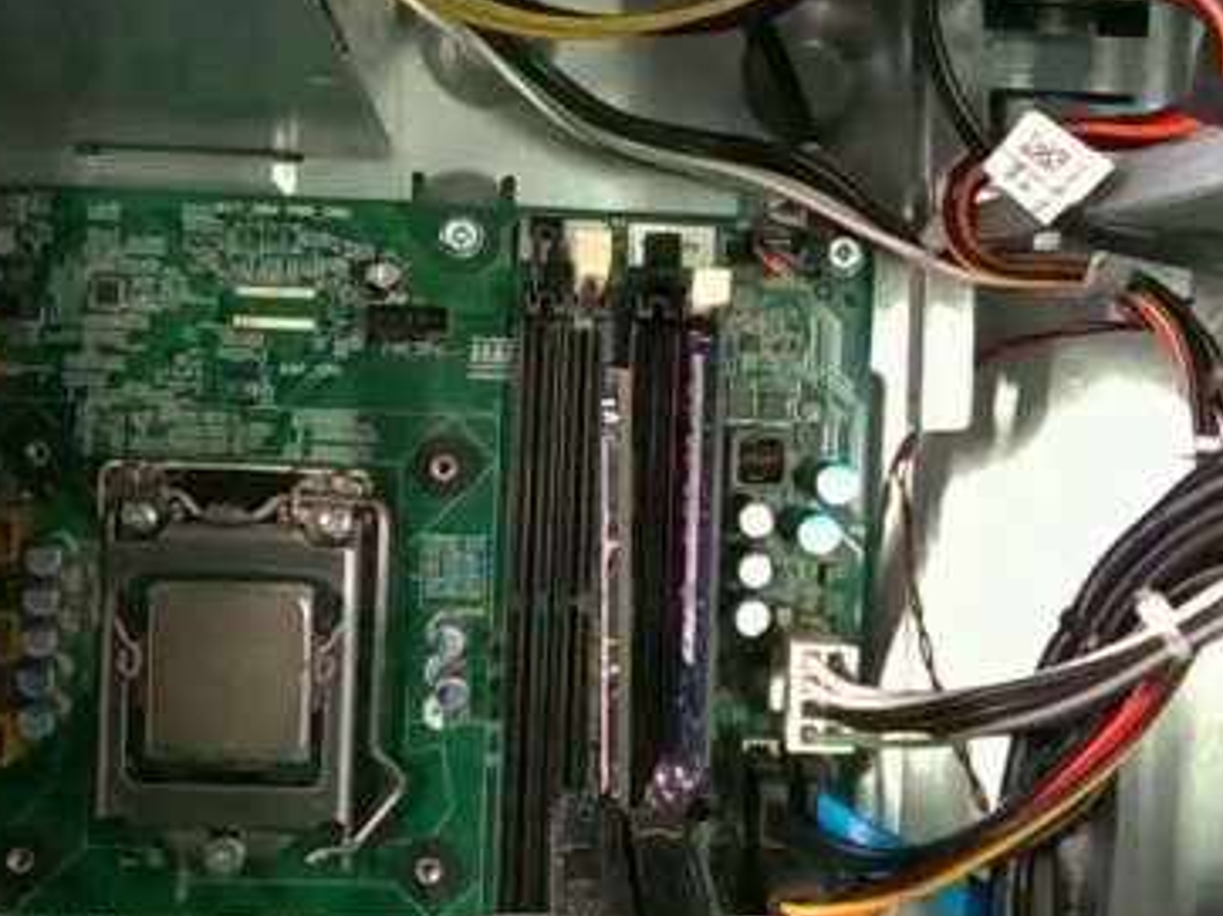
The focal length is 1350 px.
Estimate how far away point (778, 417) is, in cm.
25.2
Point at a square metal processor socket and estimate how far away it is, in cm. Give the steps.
Location: (228, 643)
Endpoints: (229, 583), (229, 765)
Apparent span = 765 - 583 = 182 px
True span: about 3.3 cm
Depth = focal length * true span / apparent span = 1350 * 3.3 / 182 = 24.5 cm
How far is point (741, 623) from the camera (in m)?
0.242
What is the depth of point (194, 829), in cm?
24.5
